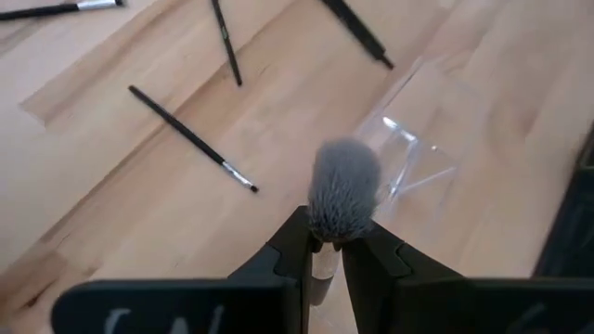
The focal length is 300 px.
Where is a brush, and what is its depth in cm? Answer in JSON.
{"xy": [343, 225], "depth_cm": 7.9}
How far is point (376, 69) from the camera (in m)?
0.299
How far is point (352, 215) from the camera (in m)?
0.078
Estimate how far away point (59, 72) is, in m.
0.247
